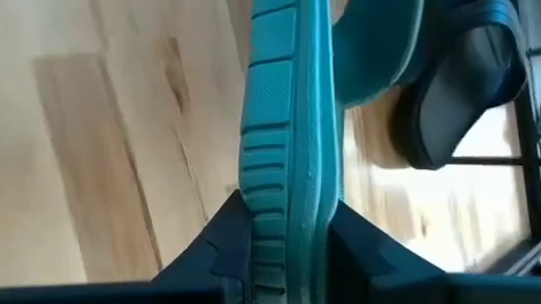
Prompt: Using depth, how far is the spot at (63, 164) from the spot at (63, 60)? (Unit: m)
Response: It's about 0.059 m.

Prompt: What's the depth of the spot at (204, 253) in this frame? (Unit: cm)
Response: It's about 6.8 cm away.

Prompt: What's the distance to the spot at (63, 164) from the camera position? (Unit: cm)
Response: The camera is 20.4 cm from the spot at (63, 164).

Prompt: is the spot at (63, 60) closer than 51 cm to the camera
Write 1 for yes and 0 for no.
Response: 1

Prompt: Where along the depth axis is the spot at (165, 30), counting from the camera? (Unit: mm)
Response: Looks like 239 mm.

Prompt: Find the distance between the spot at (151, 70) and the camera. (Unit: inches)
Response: The depth is 9.2 in.

